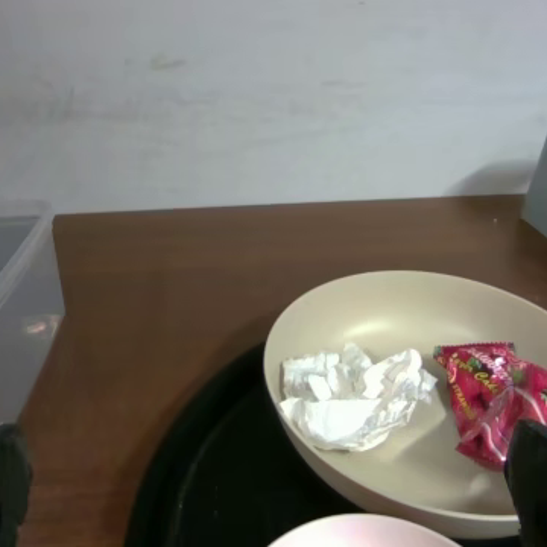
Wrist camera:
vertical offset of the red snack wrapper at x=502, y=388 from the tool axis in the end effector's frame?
122 millimeters down
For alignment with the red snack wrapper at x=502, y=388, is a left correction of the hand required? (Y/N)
N
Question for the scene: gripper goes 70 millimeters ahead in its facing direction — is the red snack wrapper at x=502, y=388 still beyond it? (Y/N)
Y
